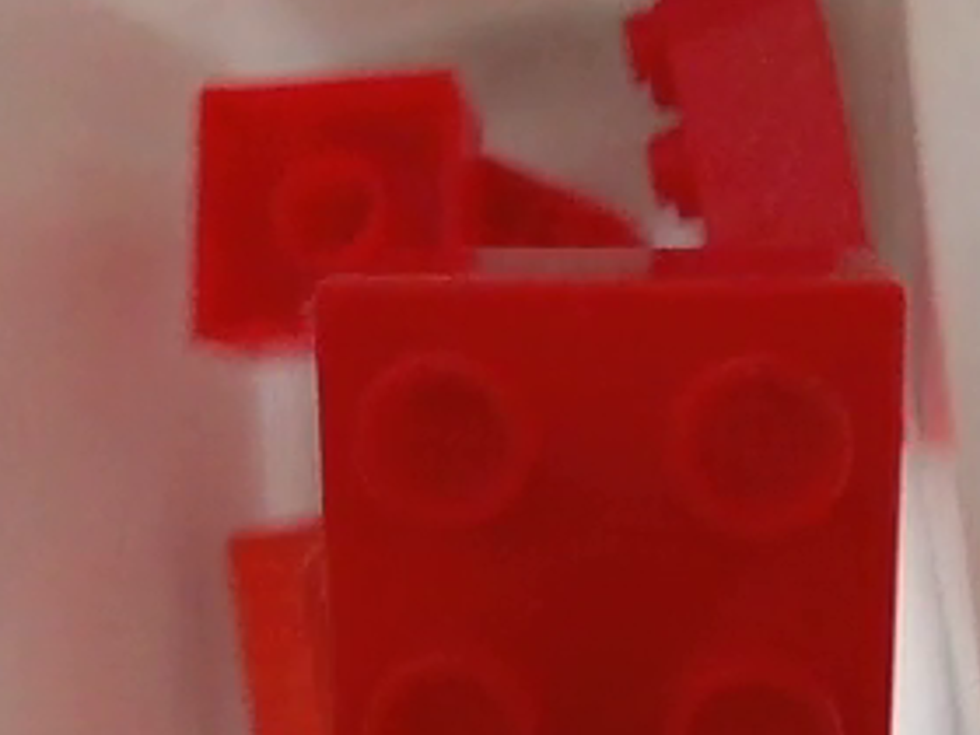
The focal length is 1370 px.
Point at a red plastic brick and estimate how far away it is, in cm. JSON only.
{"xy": [614, 463], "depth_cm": 7.5}
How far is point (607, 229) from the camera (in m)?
0.174
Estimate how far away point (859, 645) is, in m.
0.076
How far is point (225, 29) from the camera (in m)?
0.178
